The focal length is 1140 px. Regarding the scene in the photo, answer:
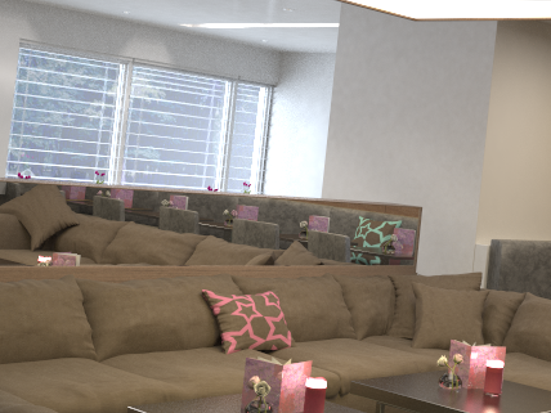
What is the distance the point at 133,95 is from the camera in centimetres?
1280

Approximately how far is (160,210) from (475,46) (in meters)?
2.53

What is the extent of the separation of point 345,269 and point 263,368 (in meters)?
2.24

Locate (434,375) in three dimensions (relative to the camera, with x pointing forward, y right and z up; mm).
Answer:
(4468, 624, -660)

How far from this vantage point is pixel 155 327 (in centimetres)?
446

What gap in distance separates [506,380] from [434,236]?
2079 mm

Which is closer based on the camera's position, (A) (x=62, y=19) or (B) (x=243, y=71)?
(A) (x=62, y=19)

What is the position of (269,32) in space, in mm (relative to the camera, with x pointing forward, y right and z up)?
(12109, -62, 1853)

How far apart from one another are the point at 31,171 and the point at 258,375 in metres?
8.98

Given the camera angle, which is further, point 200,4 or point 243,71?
point 243,71

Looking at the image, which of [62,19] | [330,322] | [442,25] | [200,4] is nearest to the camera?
[330,322]

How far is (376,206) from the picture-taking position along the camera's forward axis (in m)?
5.88

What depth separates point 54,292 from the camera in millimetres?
4255

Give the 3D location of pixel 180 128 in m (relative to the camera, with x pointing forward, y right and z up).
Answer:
(13.45, -1.10, 0.92)

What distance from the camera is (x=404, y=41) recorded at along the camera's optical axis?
6.95 m

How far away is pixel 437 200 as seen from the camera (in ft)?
22.1

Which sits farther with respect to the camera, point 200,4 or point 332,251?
point 200,4

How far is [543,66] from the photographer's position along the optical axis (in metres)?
6.84

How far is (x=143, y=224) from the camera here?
4848 mm

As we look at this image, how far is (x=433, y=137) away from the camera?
6.77 metres

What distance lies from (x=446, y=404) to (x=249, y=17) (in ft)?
24.6

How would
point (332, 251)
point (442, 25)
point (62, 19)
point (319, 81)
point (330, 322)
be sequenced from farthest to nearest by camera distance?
point (319, 81), point (62, 19), point (442, 25), point (332, 251), point (330, 322)

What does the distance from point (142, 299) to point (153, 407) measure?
1.00 metres
